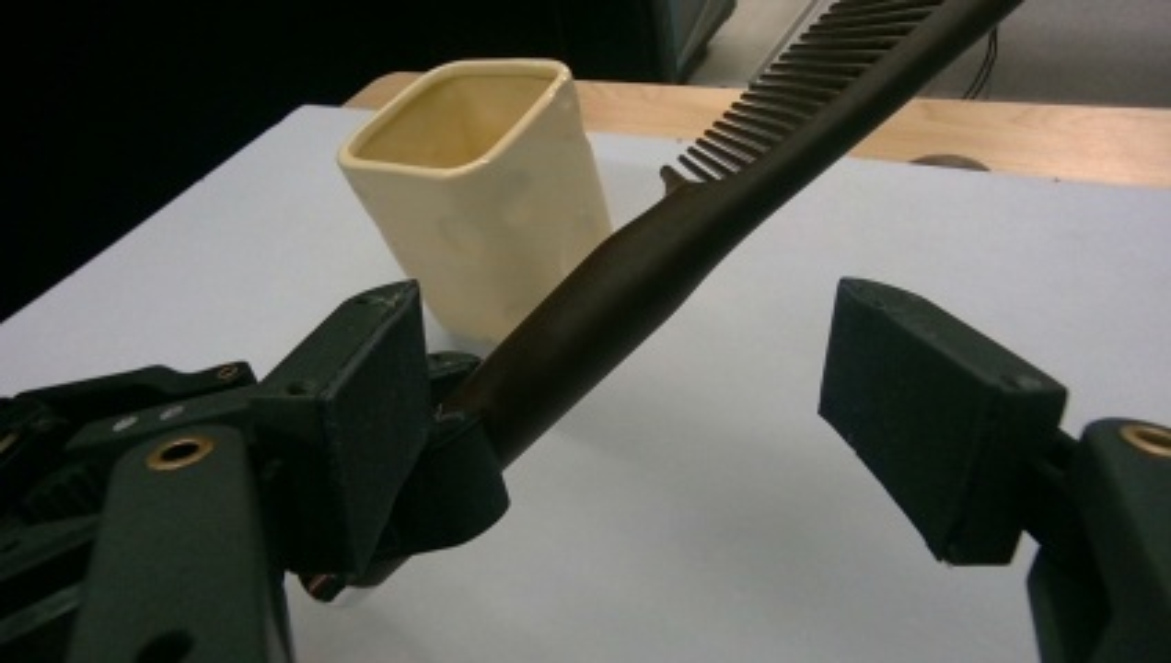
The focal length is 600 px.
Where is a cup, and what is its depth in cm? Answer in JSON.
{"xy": [470, 169], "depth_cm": 21.1}
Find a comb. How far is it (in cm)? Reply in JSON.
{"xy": [741, 169], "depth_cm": 9.6}
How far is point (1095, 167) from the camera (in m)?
0.318
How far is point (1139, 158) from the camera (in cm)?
31.5
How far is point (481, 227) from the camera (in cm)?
22.7
